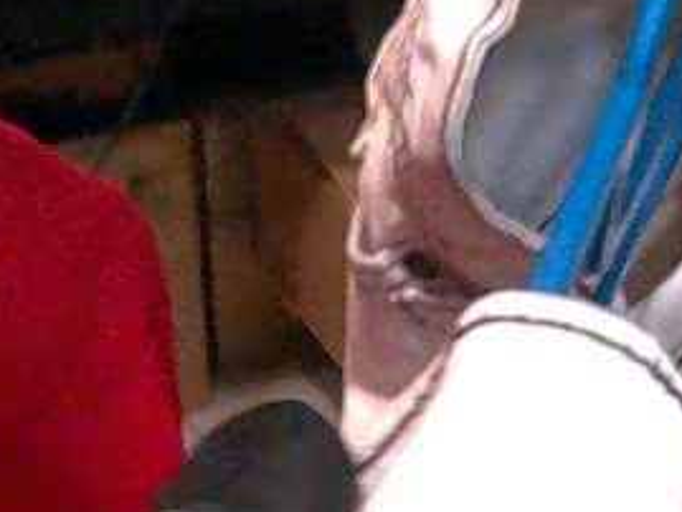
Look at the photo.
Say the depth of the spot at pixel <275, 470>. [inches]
The spot at pixel <275, 470> sits about 3in away.
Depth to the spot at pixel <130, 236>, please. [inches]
I'd estimate 8in.
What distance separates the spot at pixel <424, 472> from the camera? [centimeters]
9cm.
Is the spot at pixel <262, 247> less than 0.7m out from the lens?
no
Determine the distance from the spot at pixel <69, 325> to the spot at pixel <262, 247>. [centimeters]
~98cm
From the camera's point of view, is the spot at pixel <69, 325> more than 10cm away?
yes
